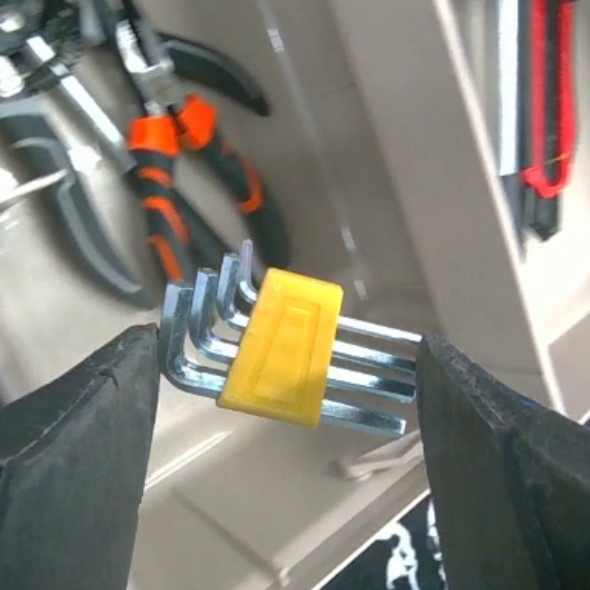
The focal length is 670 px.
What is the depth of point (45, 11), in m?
0.267
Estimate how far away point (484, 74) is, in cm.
23.9
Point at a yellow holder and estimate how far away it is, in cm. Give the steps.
Location: (273, 388)
Edge pixels: (267, 416), (299, 276)
Size in pixels = sqrt((299 - 267)**2 + (416 - 276)**2) = 144 px
Physical size ~ 3.2 cm
Depth = focal length * physical size / size in pixels = 670 * 3.2 / 144 = 14.9 cm
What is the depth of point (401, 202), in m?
0.237
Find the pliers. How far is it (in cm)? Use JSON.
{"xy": [174, 128], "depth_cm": 29.4}
